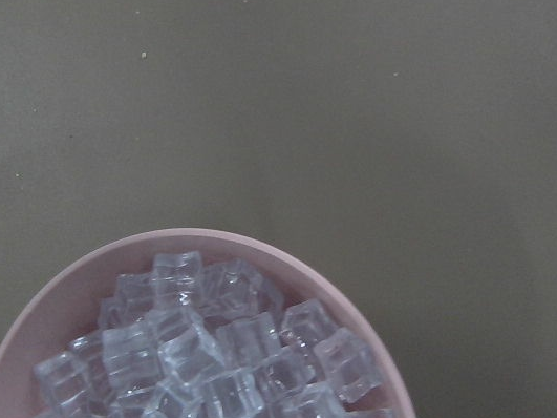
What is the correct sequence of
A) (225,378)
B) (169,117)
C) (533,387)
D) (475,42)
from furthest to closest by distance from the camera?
(169,117) > (475,42) > (533,387) > (225,378)

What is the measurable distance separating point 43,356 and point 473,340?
0.711 ft

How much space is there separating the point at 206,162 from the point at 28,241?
133 mm

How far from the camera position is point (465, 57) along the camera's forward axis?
0.950 feet

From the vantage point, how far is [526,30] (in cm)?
28.5

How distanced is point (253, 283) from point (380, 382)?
2.85 inches

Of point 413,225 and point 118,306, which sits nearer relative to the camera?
point 118,306

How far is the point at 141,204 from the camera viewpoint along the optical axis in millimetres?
319

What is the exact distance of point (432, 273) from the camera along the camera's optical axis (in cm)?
27.2

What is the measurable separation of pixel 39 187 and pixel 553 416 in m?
0.34

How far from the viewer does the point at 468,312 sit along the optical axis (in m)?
0.27

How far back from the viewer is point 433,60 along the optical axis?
0.29 meters

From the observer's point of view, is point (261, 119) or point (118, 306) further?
point (261, 119)

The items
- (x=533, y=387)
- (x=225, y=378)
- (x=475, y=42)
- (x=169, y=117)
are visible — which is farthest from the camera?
(x=169, y=117)

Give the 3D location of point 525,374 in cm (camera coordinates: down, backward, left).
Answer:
(8.8, -25.3, -13.1)

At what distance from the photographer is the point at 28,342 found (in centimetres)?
21.4

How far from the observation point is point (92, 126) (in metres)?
0.34

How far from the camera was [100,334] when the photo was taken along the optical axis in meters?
0.23

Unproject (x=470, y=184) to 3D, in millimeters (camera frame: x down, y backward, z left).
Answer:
(-14, -276, -110)

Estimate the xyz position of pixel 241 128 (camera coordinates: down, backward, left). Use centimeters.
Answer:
(-5.1, -31.3, 2.3)

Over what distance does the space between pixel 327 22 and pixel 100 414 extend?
0.26 metres

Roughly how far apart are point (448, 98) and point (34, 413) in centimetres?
27.2

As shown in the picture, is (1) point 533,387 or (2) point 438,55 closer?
(1) point 533,387
